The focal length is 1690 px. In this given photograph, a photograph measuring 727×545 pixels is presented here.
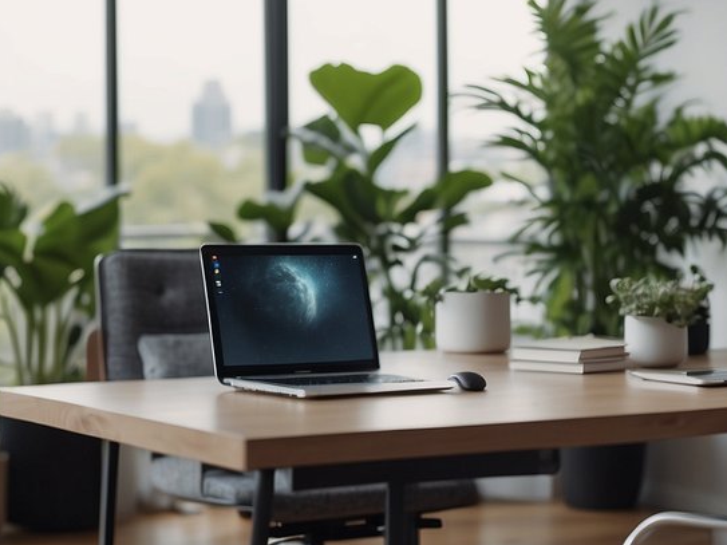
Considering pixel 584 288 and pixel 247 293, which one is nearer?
pixel 247 293

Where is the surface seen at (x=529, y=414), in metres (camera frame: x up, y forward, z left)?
(-0.22, 2.66, -0.26)

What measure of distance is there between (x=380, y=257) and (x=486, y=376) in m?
2.89

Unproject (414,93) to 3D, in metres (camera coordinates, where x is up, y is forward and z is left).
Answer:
(0.66, 6.26, -0.19)

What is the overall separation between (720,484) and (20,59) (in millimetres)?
3066

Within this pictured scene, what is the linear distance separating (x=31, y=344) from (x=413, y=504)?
8.18 feet

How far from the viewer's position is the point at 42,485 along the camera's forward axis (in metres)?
5.80

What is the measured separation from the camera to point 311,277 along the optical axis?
128 inches

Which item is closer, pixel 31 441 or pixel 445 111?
pixel 31 441

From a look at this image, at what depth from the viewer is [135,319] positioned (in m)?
4.24

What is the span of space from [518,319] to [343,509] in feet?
10.9

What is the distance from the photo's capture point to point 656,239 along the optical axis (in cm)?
628

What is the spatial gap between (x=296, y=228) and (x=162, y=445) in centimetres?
412

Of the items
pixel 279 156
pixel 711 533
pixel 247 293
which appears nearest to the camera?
pixel 247 293

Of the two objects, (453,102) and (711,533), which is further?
(453,102)

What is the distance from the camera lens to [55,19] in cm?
641

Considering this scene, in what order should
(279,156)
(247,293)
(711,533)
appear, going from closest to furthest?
(247,293)
(711,533)
(279,156)

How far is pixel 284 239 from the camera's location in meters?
6.28

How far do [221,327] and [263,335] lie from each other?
0.09 meters

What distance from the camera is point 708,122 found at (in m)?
5.97

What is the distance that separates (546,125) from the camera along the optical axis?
20.2ft

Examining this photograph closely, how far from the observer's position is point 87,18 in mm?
6471

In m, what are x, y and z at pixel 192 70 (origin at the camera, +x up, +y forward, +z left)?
(0.80, 6.70, 0.68)
